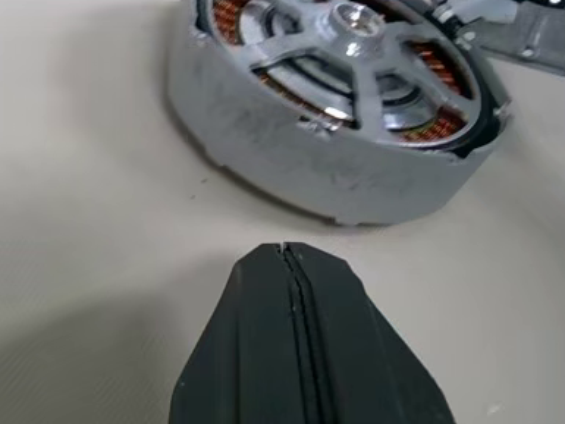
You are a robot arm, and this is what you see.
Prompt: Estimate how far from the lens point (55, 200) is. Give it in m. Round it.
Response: Somewhere near 0.12 m.

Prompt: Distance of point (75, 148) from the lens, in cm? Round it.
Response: It's 13 cm away.

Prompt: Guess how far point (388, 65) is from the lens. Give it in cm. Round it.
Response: That's 15 cm.

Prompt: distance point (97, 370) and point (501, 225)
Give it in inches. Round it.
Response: approx 5 in

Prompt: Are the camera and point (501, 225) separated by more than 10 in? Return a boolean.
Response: false

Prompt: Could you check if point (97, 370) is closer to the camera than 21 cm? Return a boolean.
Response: true

